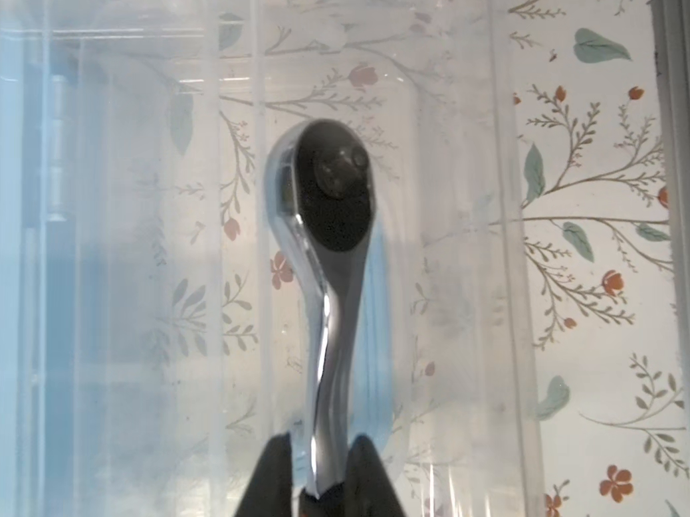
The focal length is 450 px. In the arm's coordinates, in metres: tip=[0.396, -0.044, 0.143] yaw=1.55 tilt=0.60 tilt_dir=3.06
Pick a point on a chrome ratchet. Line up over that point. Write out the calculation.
Chrome ratchet: pixel (332, 204)
Where the gripper would land: (316, 462)
Offset right in the picture: about 0.004 m
Offset up in the picture: about 0.052 m
Picture right, in the arm's axes = (cos(yaw), sin(yaw)) = (cos(1.55), sin(1.55)) = (0.021, 1.000)
Picture up, in the arm's axes = (-sin(yaw), cos(yaw)) = (-1.000, 0.021)
Move = offset right * picture right + offset up * picture up = 0.004 * (0.021, 1.000) + 0.052 * (-1.000, 0.021) = (-0.052, 0.005) m
Goal = tip + move = (0.396, -0.044) + (-0.052, 0.005) = (0.344, -0.039) m
Length of the move = sqrt((-0.052)^2 + 0.005^2) = 0.052 m
Lined up before the move (within 0.02 m)? 0.052 >= 0.02, so no
